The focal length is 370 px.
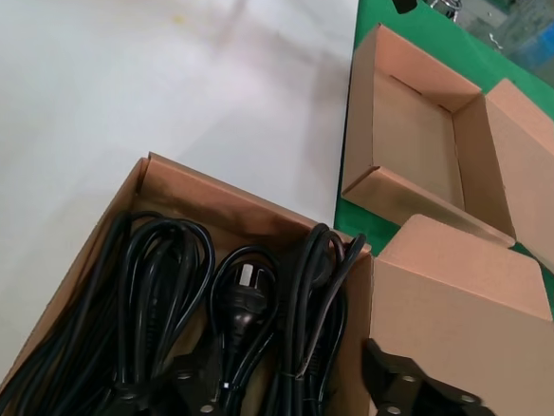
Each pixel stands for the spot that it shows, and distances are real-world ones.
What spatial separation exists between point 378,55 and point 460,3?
10.520 feet

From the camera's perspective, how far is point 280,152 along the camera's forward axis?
368 mm

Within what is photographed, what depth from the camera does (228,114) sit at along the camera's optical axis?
0.363m

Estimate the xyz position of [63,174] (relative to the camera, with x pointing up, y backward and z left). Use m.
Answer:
(0.024, -0.267, 0.154)

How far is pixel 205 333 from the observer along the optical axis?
24.8cm

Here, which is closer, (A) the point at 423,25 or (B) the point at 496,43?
(A) the point at 423,25

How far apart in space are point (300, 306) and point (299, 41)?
0.366m

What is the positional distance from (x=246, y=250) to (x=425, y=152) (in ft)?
0.992

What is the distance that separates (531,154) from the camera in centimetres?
50.1

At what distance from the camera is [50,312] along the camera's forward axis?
0.600 ft

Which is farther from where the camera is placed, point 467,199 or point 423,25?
point 423,25

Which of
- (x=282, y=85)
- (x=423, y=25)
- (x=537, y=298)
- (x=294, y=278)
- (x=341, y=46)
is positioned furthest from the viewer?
(x=423, y=25)

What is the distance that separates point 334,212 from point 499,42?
12.003 ft

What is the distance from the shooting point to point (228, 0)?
453mm

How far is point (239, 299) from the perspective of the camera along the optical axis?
0.237 metres

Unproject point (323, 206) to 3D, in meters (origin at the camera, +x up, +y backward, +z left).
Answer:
(0.001, -0.357, -0.044)

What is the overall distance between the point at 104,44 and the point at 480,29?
3.634 m

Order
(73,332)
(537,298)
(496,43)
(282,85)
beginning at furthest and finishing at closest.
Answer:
(496,43), (282,85), (537,298), (73,332)

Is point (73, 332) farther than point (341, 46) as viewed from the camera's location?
No

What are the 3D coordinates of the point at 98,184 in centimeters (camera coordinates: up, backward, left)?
(1.7, -27.4, 13.2)

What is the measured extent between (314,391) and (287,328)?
48 mm

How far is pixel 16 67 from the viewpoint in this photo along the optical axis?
29.2 cm

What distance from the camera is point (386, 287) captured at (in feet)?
0.887
